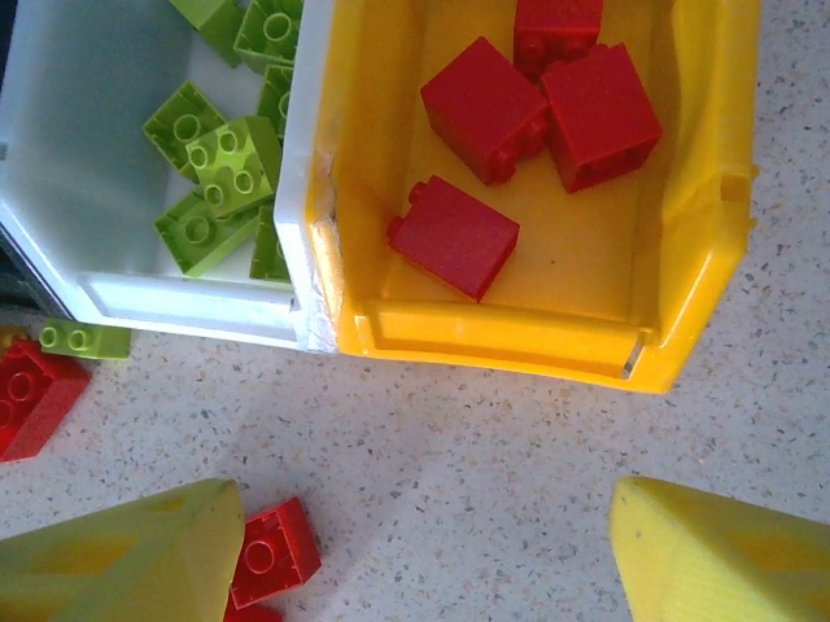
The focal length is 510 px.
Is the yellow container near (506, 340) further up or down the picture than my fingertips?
Up.
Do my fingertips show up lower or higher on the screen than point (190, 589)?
Higher.
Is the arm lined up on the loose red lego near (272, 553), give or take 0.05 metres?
No.
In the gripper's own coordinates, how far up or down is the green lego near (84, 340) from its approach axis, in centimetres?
3.8 centimetres down.
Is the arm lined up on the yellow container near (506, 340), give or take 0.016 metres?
No.
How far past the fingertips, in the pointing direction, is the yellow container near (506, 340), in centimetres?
About 8.5 centimetres.
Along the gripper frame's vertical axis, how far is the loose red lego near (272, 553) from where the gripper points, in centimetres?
10.2 centimetres down.
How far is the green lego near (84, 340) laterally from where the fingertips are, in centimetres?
15.1 centimetres to the left.
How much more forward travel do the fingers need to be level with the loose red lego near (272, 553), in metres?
About 0.070 metres.
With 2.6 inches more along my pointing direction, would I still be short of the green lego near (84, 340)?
Yes.
